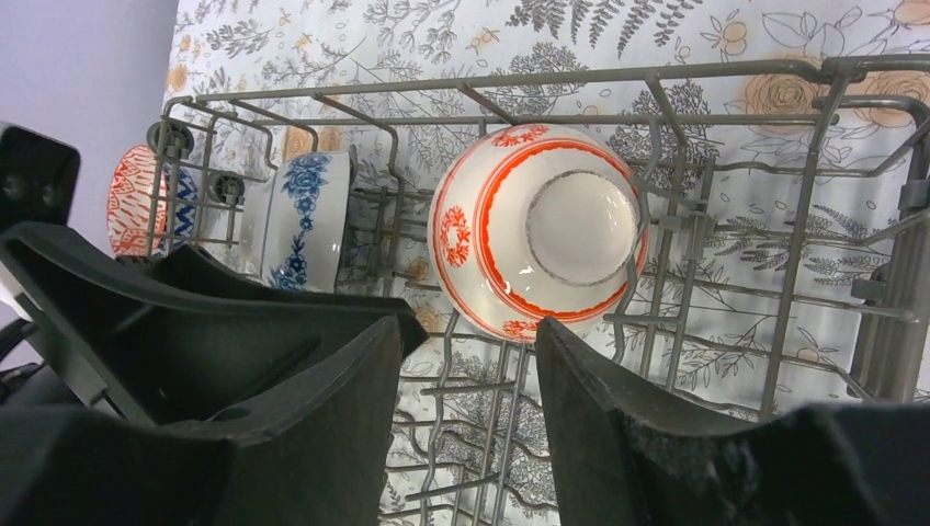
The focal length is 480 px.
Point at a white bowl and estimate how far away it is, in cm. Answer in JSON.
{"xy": [534, 213], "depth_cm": 19.3}
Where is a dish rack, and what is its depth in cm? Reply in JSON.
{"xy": [685, 218], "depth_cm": 24.4}
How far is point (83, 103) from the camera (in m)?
0.52
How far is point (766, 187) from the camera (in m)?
0.23
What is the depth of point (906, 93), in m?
0.21
